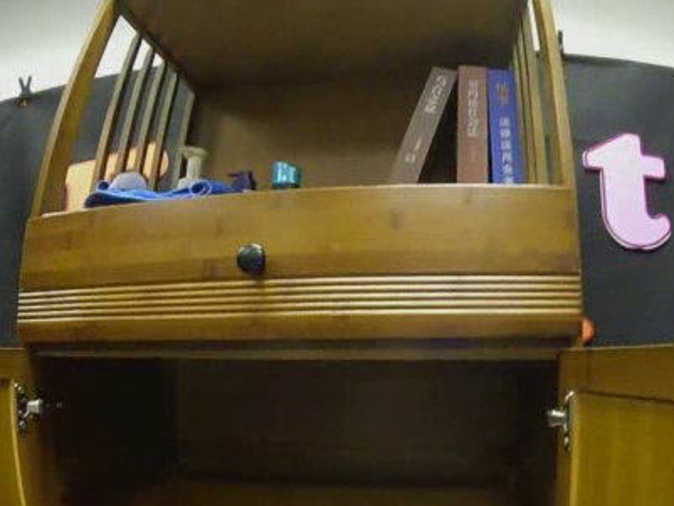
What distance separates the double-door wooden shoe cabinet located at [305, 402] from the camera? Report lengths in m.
approximately 0.839 m
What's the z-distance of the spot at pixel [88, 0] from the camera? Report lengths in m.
approximately 1.661 m
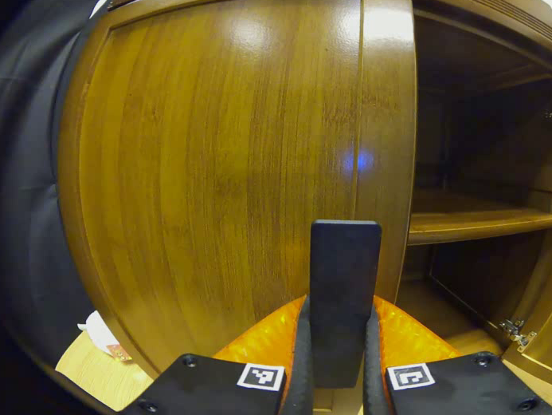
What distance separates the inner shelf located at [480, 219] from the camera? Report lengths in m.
approximately 0.199 m
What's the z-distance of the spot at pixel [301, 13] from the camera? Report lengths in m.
approximately 0.120 m
